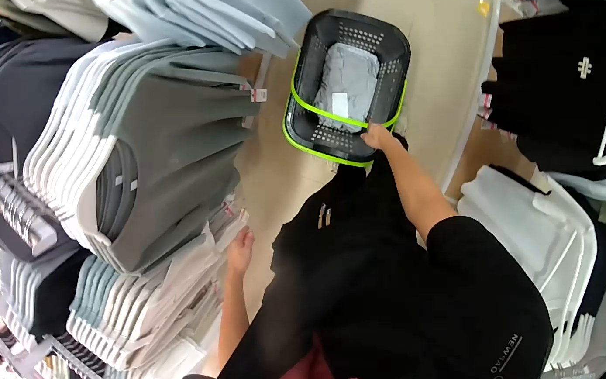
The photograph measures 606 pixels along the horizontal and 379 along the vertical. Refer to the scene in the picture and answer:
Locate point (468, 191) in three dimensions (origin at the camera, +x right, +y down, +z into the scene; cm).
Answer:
(62.6, 0.2, 87.2)

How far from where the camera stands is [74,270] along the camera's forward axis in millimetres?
474

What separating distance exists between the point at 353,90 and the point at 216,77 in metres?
0.906

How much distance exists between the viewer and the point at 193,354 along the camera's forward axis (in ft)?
2.874

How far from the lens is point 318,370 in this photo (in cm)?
22.2

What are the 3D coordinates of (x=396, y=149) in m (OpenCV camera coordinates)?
(0.215, -0.092, 0.585)

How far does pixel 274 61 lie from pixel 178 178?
1030 mm

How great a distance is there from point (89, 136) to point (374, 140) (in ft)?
2.043

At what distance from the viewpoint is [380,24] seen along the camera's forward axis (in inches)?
31.47

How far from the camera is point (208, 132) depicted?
0.643 m

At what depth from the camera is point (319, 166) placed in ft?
4.807

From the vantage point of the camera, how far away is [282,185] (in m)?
1.557

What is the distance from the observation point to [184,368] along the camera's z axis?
0.817m

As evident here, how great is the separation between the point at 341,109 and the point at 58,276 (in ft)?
4.155

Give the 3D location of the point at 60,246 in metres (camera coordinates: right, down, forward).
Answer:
(-0.551, 0.131, 0.419)

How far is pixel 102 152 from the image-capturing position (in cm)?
29.9
